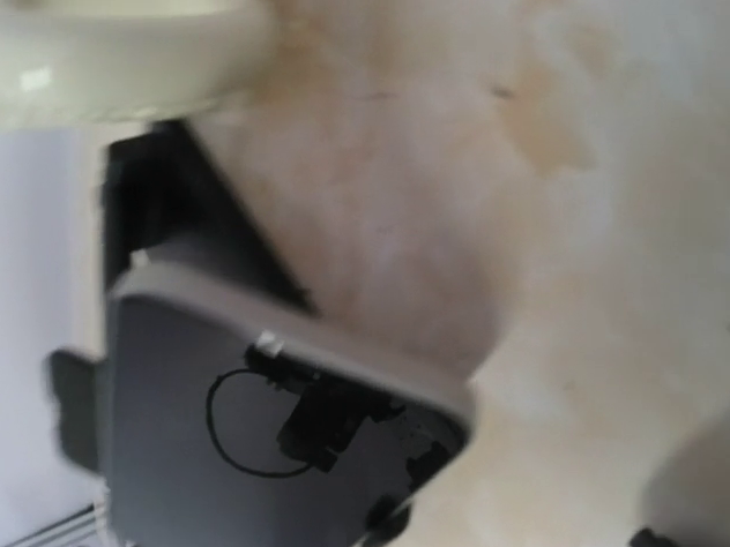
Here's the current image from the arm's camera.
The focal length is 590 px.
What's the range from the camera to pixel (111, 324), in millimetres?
100 mm.
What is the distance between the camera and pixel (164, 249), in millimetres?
204 mm.
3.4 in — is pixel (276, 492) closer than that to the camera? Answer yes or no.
No.
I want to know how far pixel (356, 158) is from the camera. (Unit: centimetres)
13.5 cm.
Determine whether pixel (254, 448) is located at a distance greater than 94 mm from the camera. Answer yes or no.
Yes.
